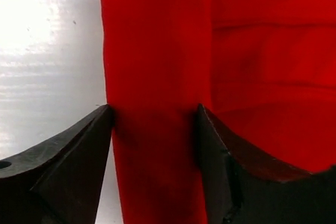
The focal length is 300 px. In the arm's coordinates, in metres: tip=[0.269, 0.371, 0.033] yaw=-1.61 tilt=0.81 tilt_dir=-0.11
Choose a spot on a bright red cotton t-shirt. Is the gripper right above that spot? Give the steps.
Bright red cotton t-shirt: pixel (292, 49)
Spot straight below the gripper: (152, 114)
Offset right in the picture ≈ 0.080 m
Offset up in the picture ≈ 0.033 m
Picture right, in the arm's axes = (cos(yaw), sin(yaw)) = (cos(-1.61), sin(-1.61)) = (-0.039, -0.999)
Picture up, in the arm's axes = (-sin(yaw), cos(yaw)) = (0.999, -0.039)
Move = offset right · picture right + offset up · picture up = 0.080 · (-0.039, -0.999) + 0.033 · (0.999, -0.039) = (0.030, -0.081) m
Goal = tip + move = (0.269, 0.371) + (0.030, -0.081) = (0.299, 0.290) m
Length of the move = √(0.030² + (-0.081)²) = 0.086 m
Lined up (within 0.02 m)? 0.086 ≥ 0.02, so no
